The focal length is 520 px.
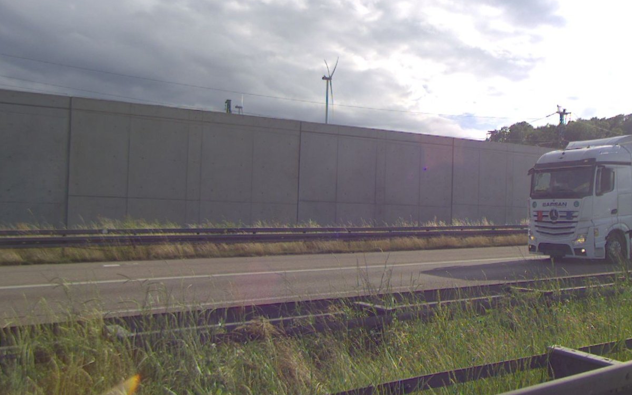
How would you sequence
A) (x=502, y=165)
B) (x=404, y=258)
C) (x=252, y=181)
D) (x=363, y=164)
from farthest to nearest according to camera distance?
(x=502, y=165) → (x=363, y=164) → (x=252, y=181) → (x=404, y=258)

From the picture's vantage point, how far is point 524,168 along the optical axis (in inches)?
1322

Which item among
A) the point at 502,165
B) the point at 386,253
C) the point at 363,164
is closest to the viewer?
the point at 386,253

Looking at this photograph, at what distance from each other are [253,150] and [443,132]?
11861mm

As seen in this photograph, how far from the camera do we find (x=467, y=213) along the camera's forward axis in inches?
1235

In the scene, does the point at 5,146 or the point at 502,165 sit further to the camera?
the point at 502,165

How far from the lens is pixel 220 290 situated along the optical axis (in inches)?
381

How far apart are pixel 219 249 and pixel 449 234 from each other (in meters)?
10.5

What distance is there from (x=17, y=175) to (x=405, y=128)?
1853 centimetres

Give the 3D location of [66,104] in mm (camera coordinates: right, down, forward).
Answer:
(-9893, -3582, 22140)

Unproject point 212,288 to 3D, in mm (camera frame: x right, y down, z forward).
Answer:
(-1881, 1634, 9943)

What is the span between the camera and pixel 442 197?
99.9 ft

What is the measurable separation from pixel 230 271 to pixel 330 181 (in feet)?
49.8

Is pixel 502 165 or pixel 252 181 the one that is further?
pixel 502 165

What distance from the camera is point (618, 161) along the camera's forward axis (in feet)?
51.0

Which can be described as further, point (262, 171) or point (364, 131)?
point (364, 131)

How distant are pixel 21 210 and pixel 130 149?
4.52 m

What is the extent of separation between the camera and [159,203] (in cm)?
2366

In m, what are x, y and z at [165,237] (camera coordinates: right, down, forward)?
(-4.89, 1.27, 17.77)

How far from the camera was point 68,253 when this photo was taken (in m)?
16.5

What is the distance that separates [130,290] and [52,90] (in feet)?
49.3

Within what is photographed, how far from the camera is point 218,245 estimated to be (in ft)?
60.8

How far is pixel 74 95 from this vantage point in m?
22.2
